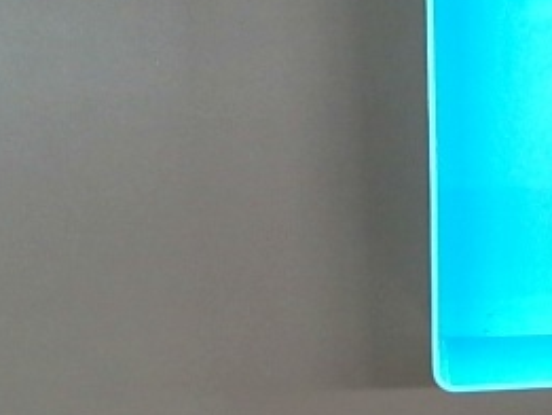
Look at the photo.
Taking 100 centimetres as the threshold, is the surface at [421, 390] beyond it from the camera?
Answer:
no
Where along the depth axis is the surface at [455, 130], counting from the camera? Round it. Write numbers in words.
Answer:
sixty centimetres
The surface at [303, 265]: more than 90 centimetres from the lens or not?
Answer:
no
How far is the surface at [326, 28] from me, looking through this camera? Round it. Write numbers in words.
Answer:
sixty centimetres
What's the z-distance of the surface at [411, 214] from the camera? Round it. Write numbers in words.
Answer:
sixty-one centimetres
